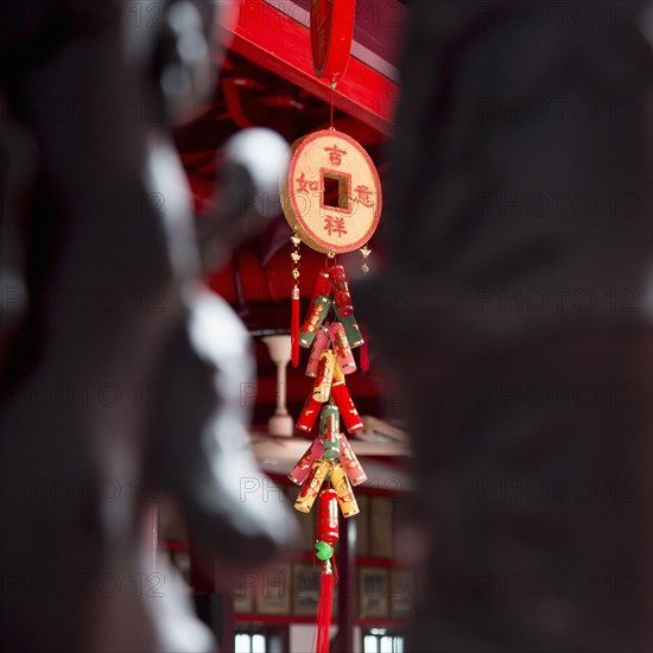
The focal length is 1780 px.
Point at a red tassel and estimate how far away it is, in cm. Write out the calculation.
Pixel: (295, 327)
Edge pixels: (295, 286), (295, 366)
Size in the image = 366 - 286 = 80 px
True size ≈ 11.8 cm
Distance = focal length · true size / size in the image = 1780 · 11.8 / 80 = 262.6 cm
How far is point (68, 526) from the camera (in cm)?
127.8
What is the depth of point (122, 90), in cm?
129.6
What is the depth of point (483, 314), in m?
1.173
